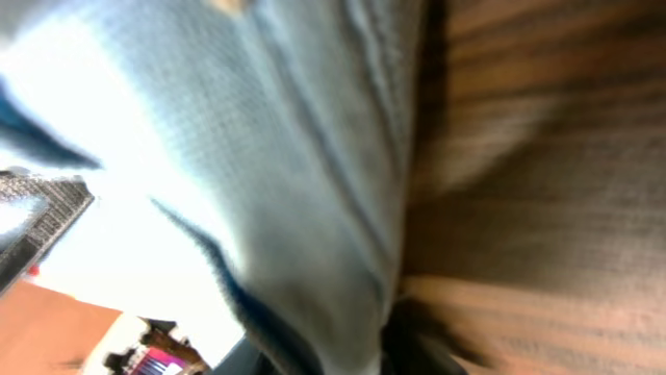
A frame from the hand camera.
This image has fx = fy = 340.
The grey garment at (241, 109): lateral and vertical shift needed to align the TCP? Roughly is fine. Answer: Left 2 cm, up 6 cm
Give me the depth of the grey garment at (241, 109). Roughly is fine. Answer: 6 cm
